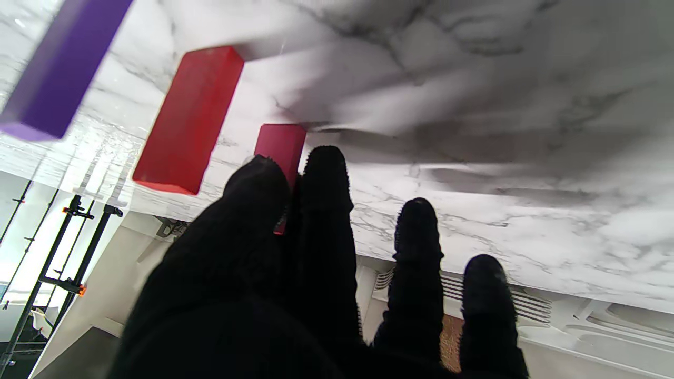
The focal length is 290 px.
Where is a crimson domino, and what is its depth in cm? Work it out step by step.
Position in the image: (281, 144)
Edge pixels: (254, 147), (300, 158)
Apparent span = sqrt((300 - 254)^2 + (158 - 147)^2) = 47 px
Actual span ≈ 2.0 cm
Depth = focal length * actual span / apparent span = 290 * 2.0 / 47 = 12.3 cm
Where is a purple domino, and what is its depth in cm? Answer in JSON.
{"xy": [58, 68], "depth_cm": 5.1}
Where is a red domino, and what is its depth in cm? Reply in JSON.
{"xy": [189, 118], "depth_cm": 7.4}
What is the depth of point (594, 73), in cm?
6.1
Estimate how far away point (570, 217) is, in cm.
13.7
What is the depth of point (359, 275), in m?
0.541
